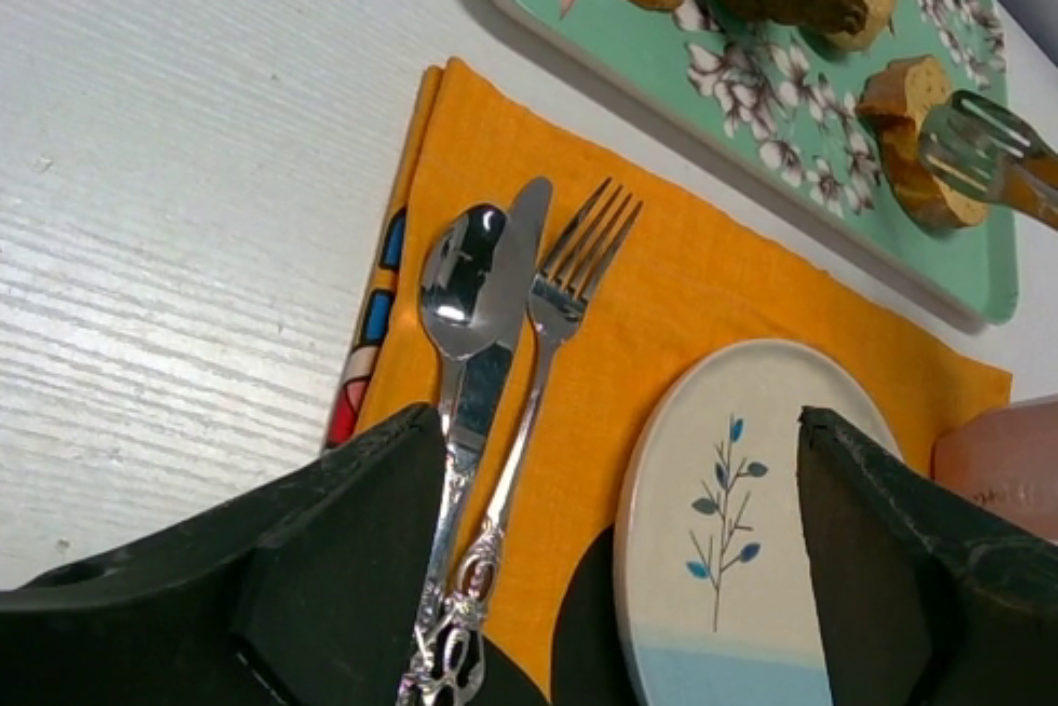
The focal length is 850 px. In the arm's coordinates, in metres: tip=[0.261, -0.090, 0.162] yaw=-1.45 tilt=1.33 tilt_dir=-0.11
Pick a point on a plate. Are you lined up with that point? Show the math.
Plate: at (715, 596)
Going straight down, the gripper lands at: (293, 510)
Gap right in the picture ≈ 0.171 m
Gap up in the picture ≈ -0.018 m
Picture right, in the arm's axes = (cos(yaw), sin(yaw)) = (cos(-1.45), sin(-1.45)) = (0.121, -0.993)
Picture up, in the arm's axes = (-sin(yaw), cos(yaw)) = (0.993, 0.121)
Move = gap right × picture right + gap up × picture up = 0.171 × (0.121, -0.993) + (-0.018) × (0.993, 0.121) = (0.003, -0.172) m
New position = tip + move = (0.261, -0.090) + (0.003, -0.172) = (0.264, -0.262) m
Distance to move = √(0.003² + (-0.172)²) = 0.172 m
Lined up (within 0.02 m)? 0.172 ≥ 0.02, so no
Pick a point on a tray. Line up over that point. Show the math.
Tray: at (767, 96)
Going straight down, the gripper lands at: (293, 510)
Gap right in the picture ≈ 0.214 m
Gap up in the picture ≈ 0.243 m
Picture right, in the arm's axes = (cos(yaw), sin(yaw)) = (cos(-1.45), sin(-1.45)) = (0.121, -0.993)
Picture up, in the arm's axes = (-sin(yaw), cos(yaw)) = (0.993, 0.121)
Move = gap right × picture right + gap up × picture up = 0.214 × (0.121, -0.993) + 0.243 × (0.993, 0.121) = (0.267, -0.183) m
New position = tip + move = (0.261, -0.090) + (0.267, -0.183) = (0.528, -0.273) m
Distance to move = √(0.267² + (-0.183)²) = 0.324 m
Lined up already (within 0.02 m)? 0.324 ≥ 0.02, so no
